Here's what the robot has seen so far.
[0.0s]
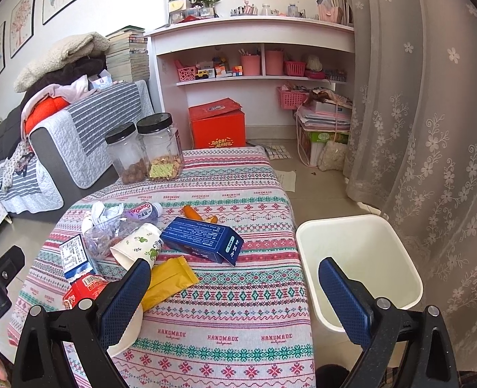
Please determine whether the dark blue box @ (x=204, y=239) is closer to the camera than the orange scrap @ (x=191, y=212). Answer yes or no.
yes
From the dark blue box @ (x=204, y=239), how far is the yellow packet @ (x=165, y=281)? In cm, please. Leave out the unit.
9.1
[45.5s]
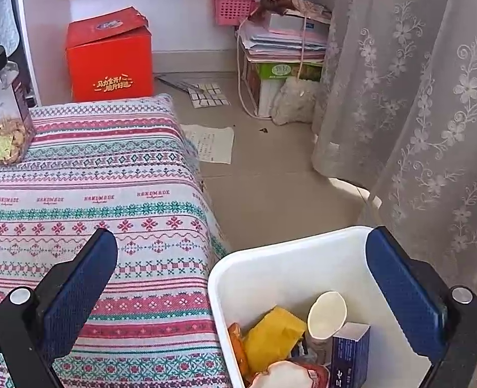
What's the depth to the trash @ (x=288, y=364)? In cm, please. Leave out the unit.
35.4
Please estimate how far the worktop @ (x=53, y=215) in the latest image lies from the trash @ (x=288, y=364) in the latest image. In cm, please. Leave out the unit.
34.7
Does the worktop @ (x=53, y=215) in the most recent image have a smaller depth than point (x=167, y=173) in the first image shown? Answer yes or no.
yes
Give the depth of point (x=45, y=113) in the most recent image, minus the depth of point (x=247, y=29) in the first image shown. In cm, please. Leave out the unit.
-19.2
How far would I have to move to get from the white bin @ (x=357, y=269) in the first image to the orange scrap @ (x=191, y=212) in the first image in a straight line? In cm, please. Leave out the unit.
41.9
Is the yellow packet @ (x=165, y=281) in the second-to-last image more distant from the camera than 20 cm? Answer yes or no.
yes
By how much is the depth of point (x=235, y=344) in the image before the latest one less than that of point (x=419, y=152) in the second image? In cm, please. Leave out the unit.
20.0
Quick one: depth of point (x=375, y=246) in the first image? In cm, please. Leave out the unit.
38.7
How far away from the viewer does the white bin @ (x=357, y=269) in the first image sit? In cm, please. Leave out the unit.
43.0
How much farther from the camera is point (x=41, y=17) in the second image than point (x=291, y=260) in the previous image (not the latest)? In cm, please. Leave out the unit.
36.4
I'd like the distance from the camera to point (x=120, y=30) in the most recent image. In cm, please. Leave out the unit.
74.9
